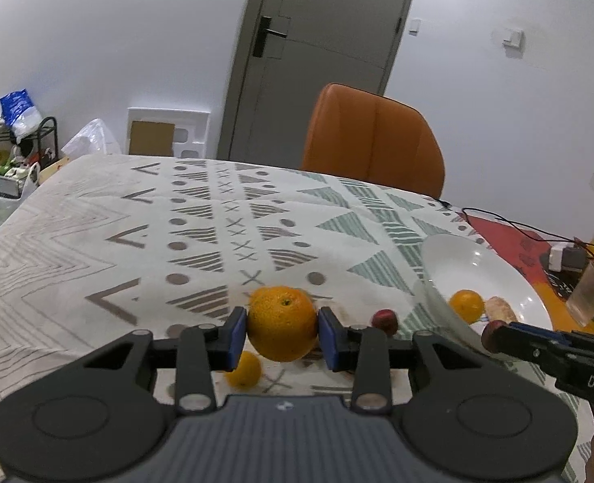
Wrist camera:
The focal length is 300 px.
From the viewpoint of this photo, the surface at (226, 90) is 142cm away.
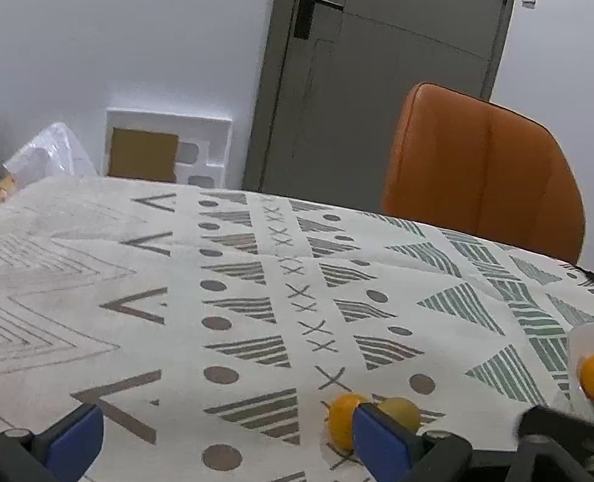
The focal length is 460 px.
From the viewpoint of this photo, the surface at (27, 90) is 143cm away.
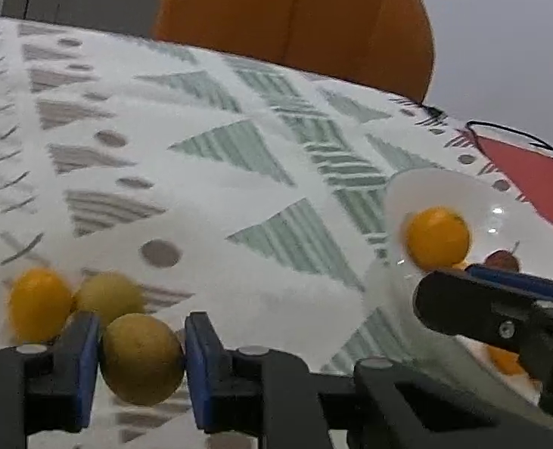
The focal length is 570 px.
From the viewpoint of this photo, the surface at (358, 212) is 35cm away.
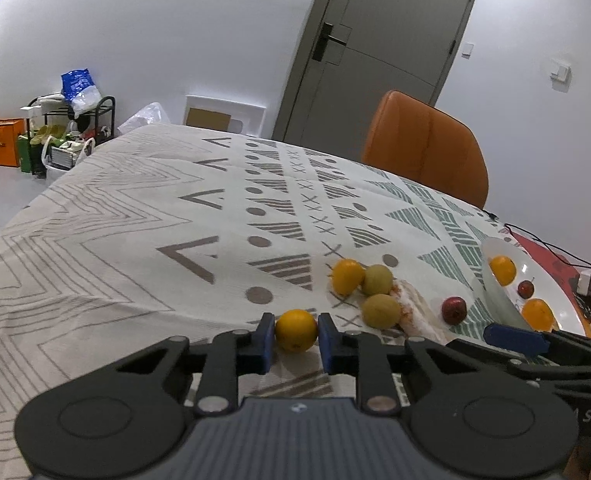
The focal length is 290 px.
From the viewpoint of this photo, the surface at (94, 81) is 123cm away.
